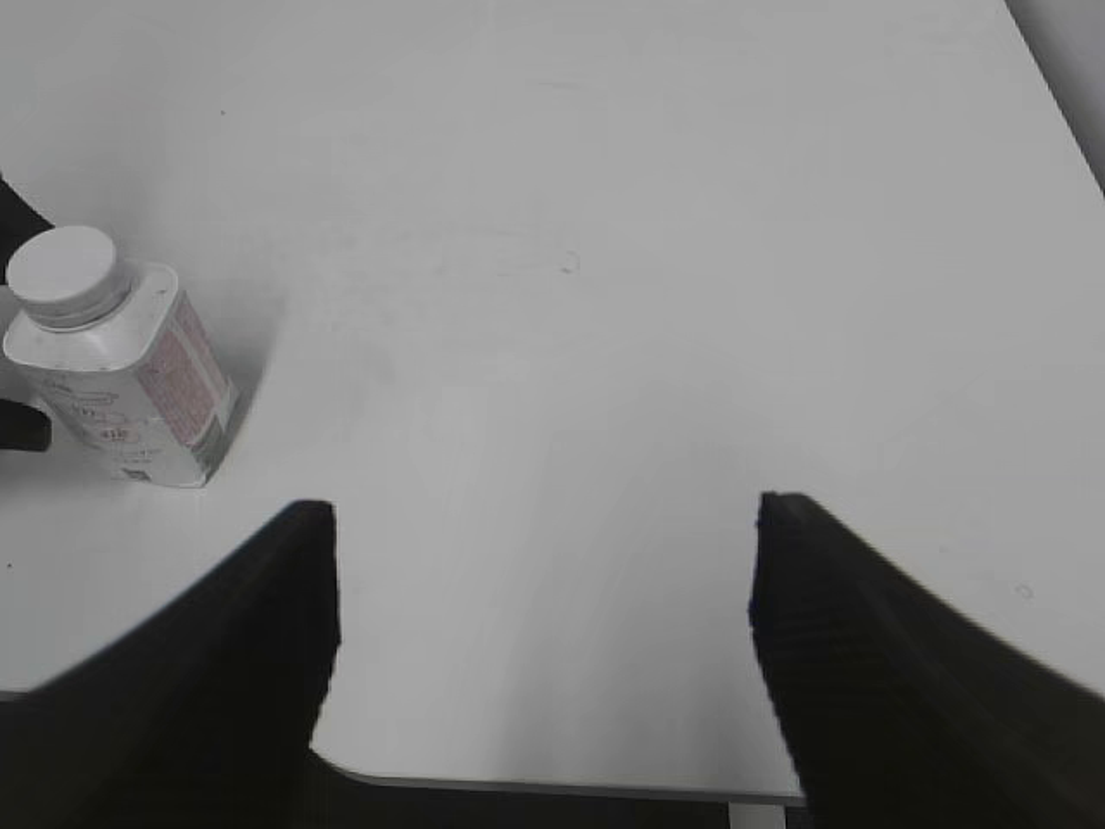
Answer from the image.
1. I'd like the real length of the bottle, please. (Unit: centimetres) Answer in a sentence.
It measures roughly 12.5 centimeters.
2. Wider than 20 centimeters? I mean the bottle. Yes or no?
No
